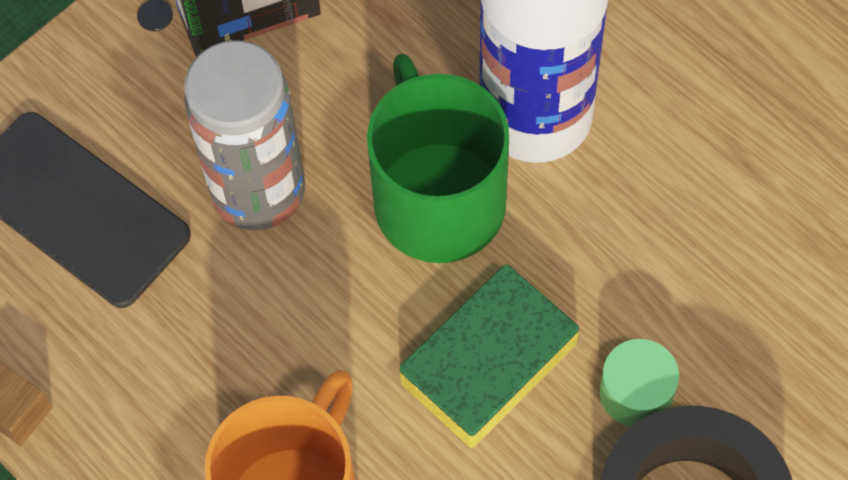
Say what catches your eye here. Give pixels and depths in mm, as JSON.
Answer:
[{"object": "block", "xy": [20, 406], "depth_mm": 1166}, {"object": "cylinder", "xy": [638, 381], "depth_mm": 1162}]

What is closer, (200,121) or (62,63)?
(200,121)

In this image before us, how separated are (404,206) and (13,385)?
0.264 meters

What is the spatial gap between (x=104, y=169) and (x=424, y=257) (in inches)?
8.65

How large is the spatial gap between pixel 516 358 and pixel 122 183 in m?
0.287

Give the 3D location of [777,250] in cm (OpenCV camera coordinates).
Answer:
(22.8, 0.7, 123.2)

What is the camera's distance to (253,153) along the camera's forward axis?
1.140 meters

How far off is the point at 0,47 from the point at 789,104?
1363 millimetres

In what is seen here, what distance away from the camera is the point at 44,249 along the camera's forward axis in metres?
1.235

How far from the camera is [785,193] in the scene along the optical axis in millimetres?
1248

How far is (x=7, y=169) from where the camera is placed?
1258mm

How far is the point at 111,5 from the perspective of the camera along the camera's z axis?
131.6 centimetres

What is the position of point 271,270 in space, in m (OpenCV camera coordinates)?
(-0.098, 0.020, 1.234)

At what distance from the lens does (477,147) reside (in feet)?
4.097

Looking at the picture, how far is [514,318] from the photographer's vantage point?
3.891 feet

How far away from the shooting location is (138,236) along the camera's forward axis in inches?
48.67

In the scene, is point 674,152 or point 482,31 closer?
point 482,31

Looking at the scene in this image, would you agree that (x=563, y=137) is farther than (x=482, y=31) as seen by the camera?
Yes
